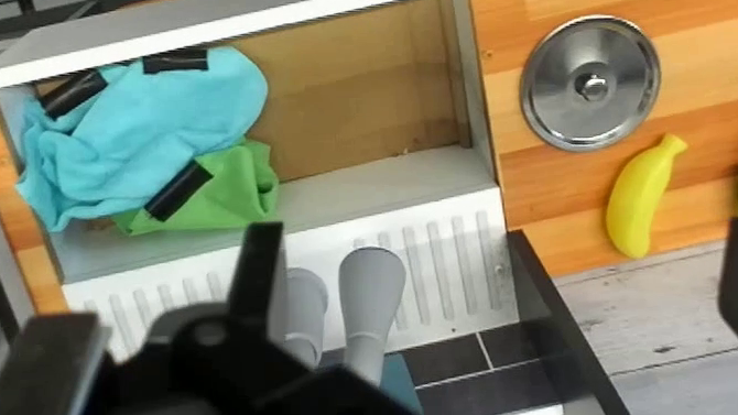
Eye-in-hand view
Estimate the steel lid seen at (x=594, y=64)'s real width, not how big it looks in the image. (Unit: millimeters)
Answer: My estimate is 100 millimeters.
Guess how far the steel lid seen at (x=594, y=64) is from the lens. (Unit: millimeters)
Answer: It's about 562 millimeters away.
